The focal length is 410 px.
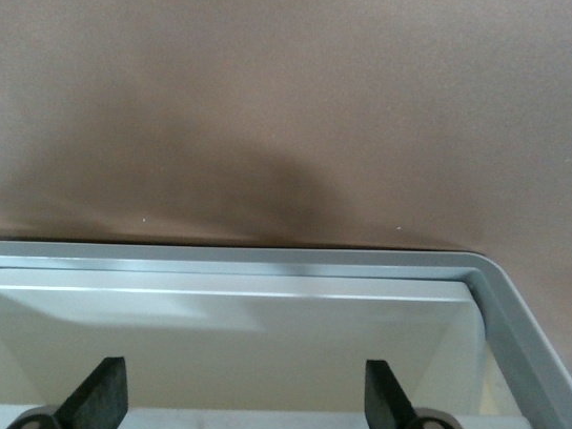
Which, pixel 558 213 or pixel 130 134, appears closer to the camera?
pixel 130 134

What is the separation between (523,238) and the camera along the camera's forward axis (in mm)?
200

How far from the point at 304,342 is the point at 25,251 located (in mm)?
147

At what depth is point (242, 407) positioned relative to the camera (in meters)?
0.26

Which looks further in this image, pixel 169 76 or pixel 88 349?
pixel 88 349

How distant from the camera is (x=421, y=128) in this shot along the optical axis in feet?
0.55

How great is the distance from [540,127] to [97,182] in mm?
190

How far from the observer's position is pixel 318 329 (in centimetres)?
20.6

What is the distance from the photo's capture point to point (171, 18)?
0.14m

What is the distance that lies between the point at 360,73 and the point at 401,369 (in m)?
0.16

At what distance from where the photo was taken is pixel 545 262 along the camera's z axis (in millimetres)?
210

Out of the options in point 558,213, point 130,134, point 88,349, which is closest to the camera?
point 130,134

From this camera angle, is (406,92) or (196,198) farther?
(196,198)

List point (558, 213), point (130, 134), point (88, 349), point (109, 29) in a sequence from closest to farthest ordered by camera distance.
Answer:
1. point (109, 29)
2. point (130, 134)
3. point (558, 213)
4. point (88, 349)

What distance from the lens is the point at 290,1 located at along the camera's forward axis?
0.455ft

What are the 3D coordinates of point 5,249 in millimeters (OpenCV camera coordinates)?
(-138, 17, 194)

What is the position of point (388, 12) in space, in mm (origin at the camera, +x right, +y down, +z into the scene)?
(34, -68, 140)

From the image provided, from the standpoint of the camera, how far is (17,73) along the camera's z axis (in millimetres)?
154

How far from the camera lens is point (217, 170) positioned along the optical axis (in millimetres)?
180

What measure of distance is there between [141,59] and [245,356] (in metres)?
0.16

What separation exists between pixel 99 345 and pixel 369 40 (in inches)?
7.83

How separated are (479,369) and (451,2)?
15.3 centimetres

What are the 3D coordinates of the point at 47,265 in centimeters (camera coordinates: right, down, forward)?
(-11.6, 2.5, 19.2)
